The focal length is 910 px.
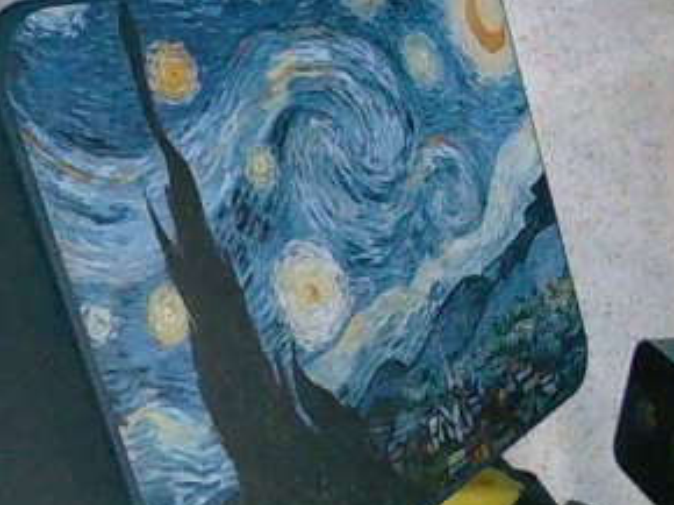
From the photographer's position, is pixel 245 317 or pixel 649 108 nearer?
pixel 245 317

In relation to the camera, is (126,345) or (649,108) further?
(649,108)

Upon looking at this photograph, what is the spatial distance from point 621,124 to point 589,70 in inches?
1.51

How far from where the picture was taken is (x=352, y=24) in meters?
0.221

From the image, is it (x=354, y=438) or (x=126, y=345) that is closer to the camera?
(x=126, y=345)

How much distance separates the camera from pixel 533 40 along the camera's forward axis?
454mm

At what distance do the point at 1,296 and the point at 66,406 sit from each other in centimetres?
2.4

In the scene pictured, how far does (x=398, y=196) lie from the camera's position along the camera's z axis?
8.87 inches

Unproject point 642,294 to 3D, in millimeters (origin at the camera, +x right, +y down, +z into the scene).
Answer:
(157, 23, 504)

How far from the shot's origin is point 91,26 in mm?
163

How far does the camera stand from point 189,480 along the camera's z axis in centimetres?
16.4

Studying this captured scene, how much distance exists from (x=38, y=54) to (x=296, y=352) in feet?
0.258

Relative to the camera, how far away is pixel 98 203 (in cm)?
15.9

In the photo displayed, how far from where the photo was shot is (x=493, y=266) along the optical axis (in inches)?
9.94

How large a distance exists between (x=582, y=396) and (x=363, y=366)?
26.0 cm

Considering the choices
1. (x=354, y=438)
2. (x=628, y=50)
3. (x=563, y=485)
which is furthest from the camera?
(x=628, y=50)

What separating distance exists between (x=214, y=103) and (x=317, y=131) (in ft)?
0.099

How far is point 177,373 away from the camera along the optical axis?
166 millimetres

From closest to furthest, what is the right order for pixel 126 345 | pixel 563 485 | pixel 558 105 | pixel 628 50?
pixel 126 345 < pixel 563 485 < pixel 558 105 < pixel 628 50

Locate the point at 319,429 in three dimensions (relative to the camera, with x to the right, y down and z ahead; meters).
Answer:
(-0.004, 0.038, 0.192)

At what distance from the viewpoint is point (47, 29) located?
0.156 meters

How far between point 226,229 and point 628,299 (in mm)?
353

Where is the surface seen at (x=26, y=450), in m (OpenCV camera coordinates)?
(-0.060, 0.038, 0.167)
